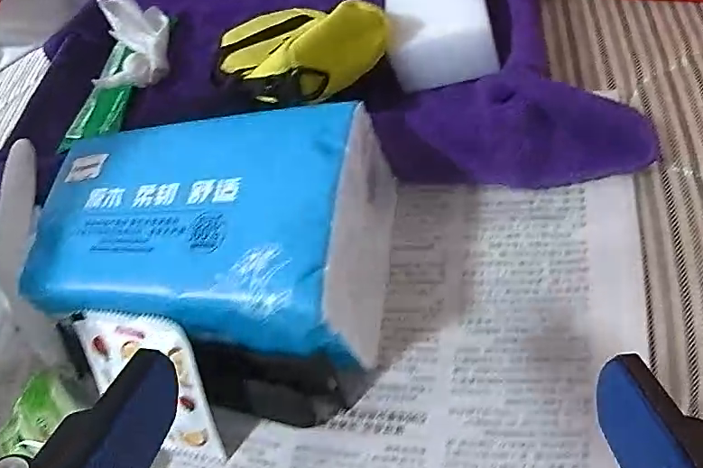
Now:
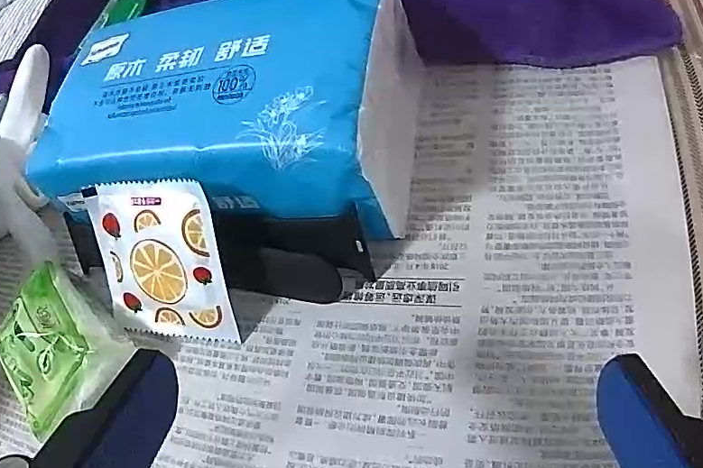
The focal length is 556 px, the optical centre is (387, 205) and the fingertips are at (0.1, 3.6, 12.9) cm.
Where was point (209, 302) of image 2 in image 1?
[195, 425]
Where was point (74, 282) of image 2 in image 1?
[69, 387]
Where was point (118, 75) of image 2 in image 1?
[99, 203]
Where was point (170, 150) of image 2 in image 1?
[149, 291]
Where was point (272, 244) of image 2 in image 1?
[251, 374]
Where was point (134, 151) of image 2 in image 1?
[117, 287]
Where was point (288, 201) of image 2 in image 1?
[263, 342]
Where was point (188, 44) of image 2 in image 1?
[163, 178]
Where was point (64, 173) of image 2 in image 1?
[53, 298]
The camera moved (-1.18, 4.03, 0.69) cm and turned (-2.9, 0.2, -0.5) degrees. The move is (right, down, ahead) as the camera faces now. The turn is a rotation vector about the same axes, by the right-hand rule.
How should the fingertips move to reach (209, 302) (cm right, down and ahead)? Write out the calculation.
In image 1: (195, 425)
Lens distortion: too large to triangulate
Depth by eye ≈ 19.2 cm
Right of the camera ≈ -6.5 cm
Down from the camera ≈ 3.5 cm
From the fingertips = (right, down, depth) - fingertips = (-6.5, 3.5, 19.2) - (0.1, 3.6, 12.9) = (-6.6, -0.1, 6.3) cm
If I closed now, would that point be between the fingertips? no
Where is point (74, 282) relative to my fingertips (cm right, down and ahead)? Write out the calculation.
In image 1: (69, 387)
Lens distortion: too large to triangulate
Depth by eye ≈ 21.8 cm
Right of the camera ≈ -14.0 cm
Down from the camera ≈ 3.4 cm
From the fingertips = (right, down, depth) - fingertips = (-14.0, 3.4, 21.8) - (0.1, 3.6, 12.9) = (-14.1, -0.2, 8.9) cm
If I closed now, would that point be between the fingertips? no
